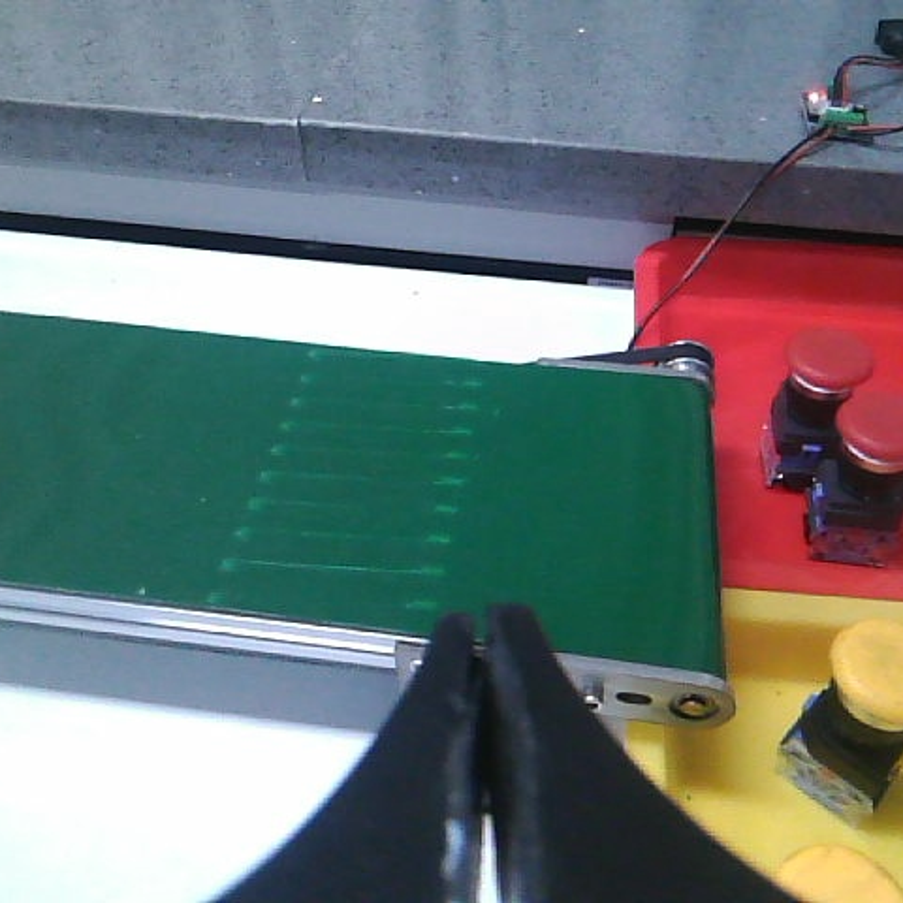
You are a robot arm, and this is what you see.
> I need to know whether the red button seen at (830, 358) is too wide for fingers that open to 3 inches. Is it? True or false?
False
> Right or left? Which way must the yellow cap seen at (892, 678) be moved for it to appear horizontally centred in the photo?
Left
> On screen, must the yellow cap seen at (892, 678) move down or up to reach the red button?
Up
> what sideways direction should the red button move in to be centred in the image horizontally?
Left
